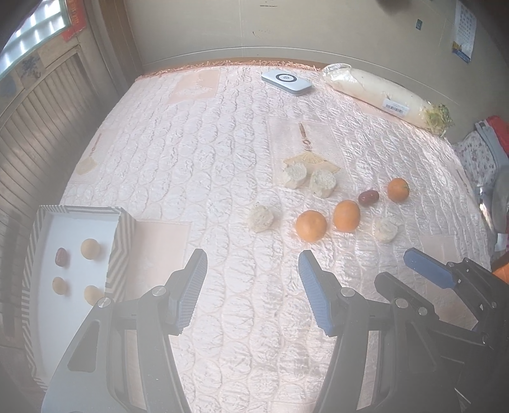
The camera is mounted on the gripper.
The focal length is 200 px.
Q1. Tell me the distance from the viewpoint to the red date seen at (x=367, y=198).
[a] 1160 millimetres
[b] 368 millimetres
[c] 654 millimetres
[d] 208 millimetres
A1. d

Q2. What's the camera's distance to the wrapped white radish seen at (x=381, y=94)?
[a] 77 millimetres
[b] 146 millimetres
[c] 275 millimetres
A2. c

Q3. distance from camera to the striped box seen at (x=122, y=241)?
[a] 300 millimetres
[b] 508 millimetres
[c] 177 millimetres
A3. c

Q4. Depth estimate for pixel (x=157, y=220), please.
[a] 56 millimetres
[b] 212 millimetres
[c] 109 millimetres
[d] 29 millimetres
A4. b

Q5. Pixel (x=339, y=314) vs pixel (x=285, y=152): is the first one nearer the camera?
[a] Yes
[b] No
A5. a

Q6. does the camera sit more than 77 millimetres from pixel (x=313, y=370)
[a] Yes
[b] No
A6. a

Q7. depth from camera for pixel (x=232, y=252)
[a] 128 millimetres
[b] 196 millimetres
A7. b

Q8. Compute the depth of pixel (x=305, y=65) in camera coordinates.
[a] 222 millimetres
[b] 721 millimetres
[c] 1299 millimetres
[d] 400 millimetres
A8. d

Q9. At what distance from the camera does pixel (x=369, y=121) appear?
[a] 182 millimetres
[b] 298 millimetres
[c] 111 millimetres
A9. b

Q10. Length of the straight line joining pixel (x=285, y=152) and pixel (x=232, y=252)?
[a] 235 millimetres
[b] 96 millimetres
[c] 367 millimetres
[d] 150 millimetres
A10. d

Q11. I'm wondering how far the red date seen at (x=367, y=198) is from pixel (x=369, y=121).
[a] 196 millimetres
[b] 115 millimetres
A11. a

